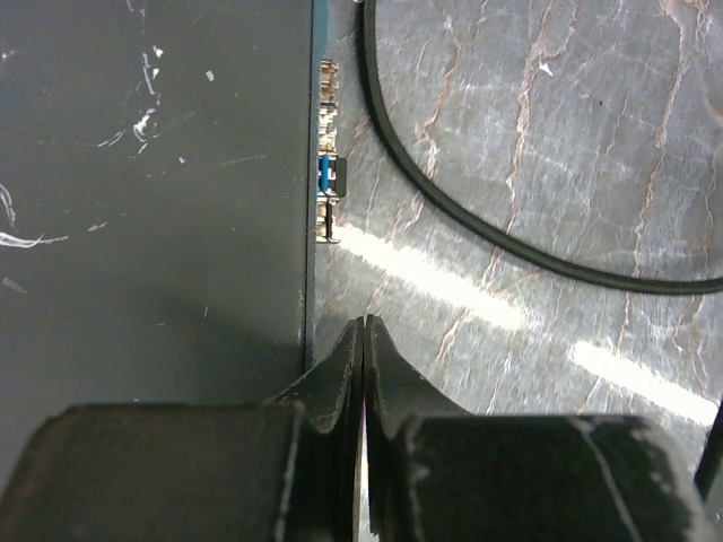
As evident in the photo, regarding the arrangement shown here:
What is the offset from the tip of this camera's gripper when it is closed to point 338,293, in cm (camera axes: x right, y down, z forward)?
(-1.0, -1.0, 2.2)

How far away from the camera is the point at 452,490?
0.100ft

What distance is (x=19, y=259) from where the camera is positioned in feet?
0.49

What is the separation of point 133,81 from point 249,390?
11.7cm

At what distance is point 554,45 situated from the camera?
0.19 metres

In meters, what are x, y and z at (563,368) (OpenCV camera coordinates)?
(0.085, 0.042, 0.192)

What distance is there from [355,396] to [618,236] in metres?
0.17

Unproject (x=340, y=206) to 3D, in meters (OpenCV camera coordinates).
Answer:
(-0.011, -0.025, 0.171)

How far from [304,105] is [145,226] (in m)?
0.07

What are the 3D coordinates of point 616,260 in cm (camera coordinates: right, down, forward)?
(11.1, -0.5, 19.8)

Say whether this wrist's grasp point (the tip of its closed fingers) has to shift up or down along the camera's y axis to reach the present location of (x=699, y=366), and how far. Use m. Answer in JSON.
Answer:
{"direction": "down", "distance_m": 0.026}

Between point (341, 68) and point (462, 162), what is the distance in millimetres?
61

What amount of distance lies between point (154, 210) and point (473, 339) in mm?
132

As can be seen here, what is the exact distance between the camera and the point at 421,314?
0.18 m

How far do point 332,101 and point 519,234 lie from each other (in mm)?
94

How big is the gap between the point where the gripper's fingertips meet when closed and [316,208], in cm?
4.8

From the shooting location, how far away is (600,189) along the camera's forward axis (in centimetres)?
19.6

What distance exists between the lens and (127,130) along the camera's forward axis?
0.15m

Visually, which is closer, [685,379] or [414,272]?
[414,272]

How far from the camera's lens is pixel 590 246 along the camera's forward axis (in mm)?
195

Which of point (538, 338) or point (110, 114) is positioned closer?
point (110, 114)

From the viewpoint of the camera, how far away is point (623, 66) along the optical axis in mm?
198

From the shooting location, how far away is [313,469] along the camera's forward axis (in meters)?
0.04

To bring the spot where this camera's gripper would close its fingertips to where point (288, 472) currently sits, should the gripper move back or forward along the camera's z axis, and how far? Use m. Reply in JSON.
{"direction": "back", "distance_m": 0.115}

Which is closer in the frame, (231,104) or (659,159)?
(231,104)
